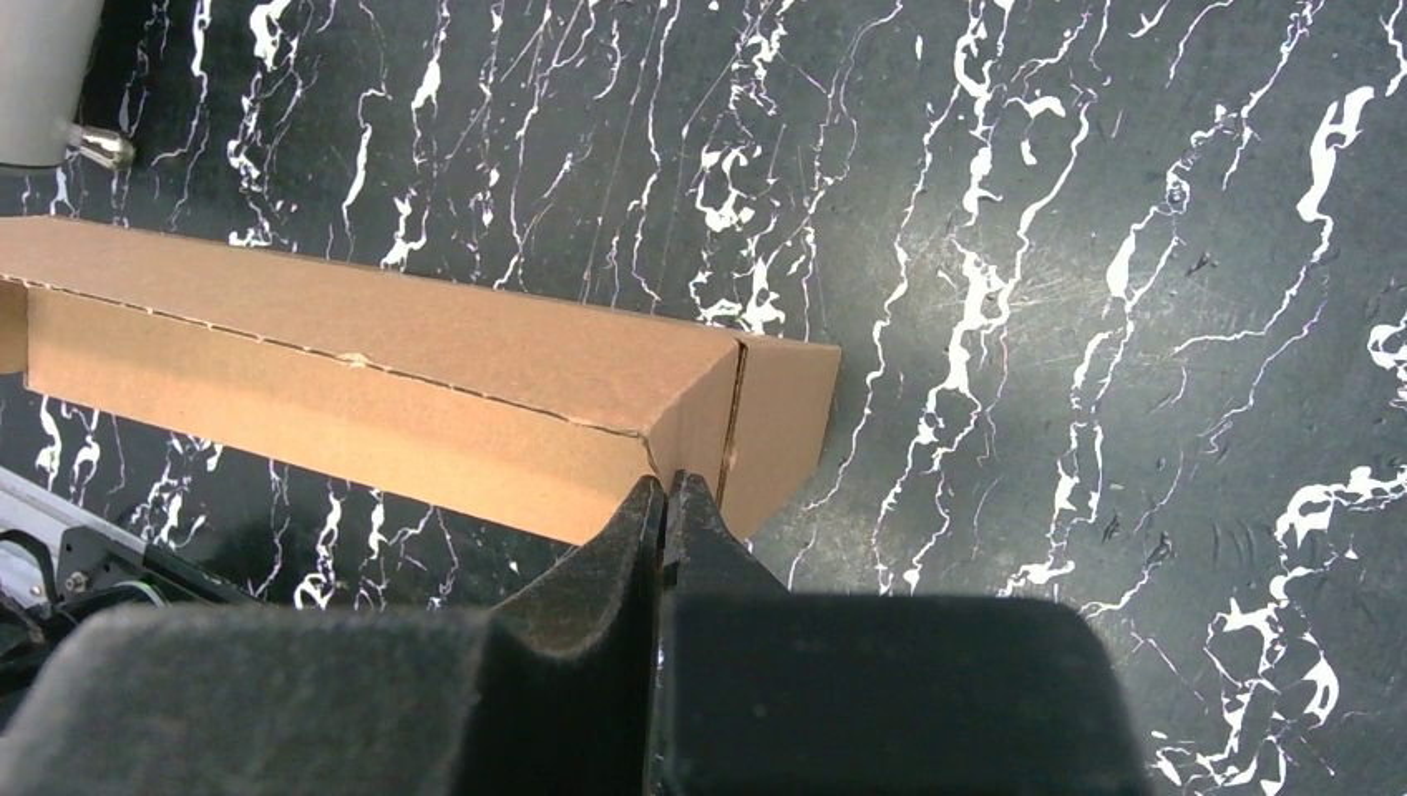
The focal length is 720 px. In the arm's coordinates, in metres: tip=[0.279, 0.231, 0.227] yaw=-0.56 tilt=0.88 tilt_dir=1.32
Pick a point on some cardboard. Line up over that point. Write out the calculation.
Cardboard: at (490, 402)
Going straight down, the gripper lands at: (785, 439)
Gap right in the image ~ -0.056 m
Gap up in the image ~ 0.017 m
Image right, in the arm's axes = (cos(yaw), sin(yaw)) = (cos(-0.56), sin(-0.56)) = (0.847, -0.531)
Image up, in the arm's axes = (-sin(yaw), cos(yaw)) = (0.531, 0.847)
Move = gap right * image right + gap up * image up = -0.056 * (0.847, -0.531) + 0.017 * (0.531, 0.847) = (-0.038, 0.044) m
New position = tip + move = (0.279, 0.231) + (-0.038, 0.044) = (0.241, 0.275) m
Distance to move = sqrt((-0.038)**2 + 0.044**2) = 0.058 m
Already lined up (within 0.02 m)? 0.058 >= 0.02, so no
